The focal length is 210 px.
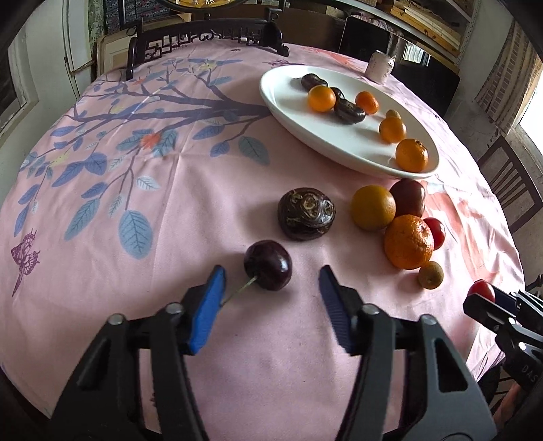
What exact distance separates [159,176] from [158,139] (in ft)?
0.187

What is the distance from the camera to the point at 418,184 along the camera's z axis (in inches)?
6.03

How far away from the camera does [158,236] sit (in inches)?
5.14

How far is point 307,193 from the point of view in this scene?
144mm

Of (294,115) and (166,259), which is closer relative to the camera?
(166,259)

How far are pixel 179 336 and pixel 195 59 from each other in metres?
0.476

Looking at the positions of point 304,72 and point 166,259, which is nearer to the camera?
point 166,259

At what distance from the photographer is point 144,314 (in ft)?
0.331

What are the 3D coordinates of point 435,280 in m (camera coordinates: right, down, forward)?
(0.132, 0.052, 0.123)

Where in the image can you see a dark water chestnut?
(306, 213)

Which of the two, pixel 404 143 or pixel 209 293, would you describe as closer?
pixel 209 293

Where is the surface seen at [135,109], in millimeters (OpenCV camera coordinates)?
(-189, -147, 216)

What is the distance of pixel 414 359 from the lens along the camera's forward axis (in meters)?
0.050

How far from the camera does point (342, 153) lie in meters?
0.156

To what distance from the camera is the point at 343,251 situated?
5.77 inches

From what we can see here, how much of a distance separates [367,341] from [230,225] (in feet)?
0.369

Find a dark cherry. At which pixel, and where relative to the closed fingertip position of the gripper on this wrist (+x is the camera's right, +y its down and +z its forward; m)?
[268, 265], offset (-0.002, -0.007, -0.019)

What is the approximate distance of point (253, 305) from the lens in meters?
0.118

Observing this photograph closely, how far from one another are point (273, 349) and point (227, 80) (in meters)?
0.340
